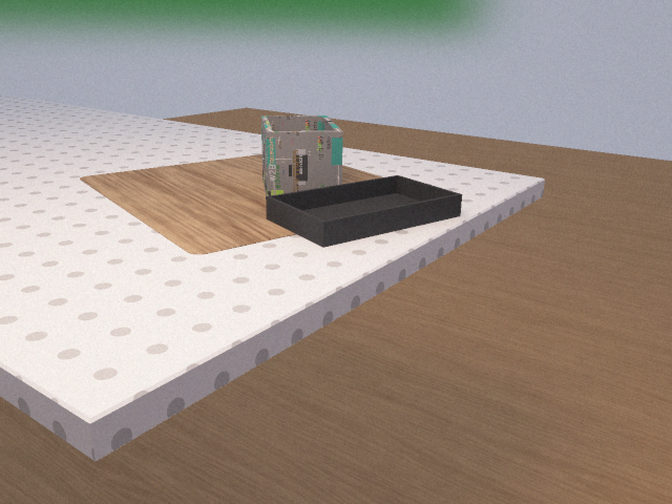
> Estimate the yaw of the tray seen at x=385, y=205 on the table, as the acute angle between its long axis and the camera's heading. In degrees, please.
54
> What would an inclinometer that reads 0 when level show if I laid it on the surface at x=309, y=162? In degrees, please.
90
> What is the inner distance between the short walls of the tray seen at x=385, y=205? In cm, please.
18.3
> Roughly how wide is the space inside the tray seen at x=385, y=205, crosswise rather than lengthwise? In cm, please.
10.2
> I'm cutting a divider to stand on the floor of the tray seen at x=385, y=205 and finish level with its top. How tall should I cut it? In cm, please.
2.2
